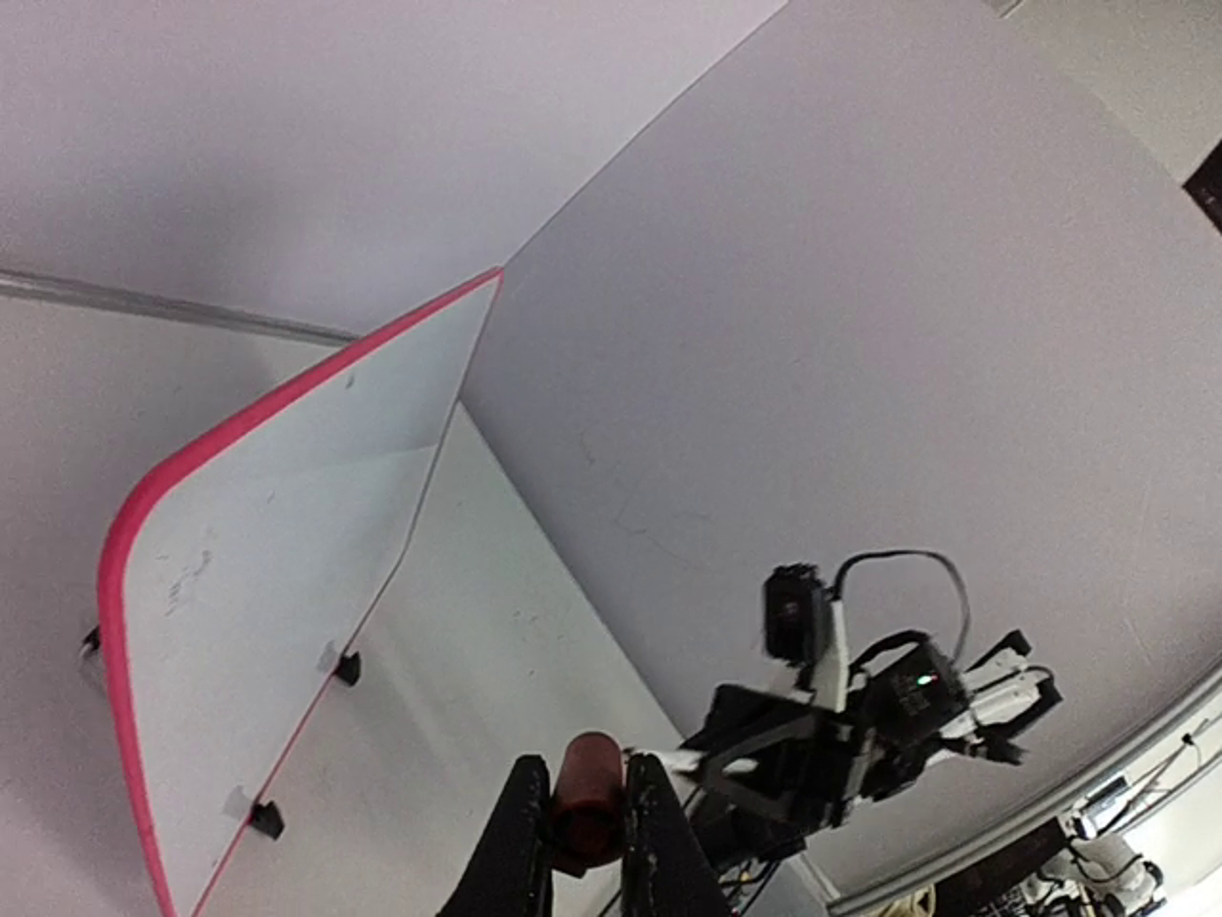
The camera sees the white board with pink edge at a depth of 8 inches.
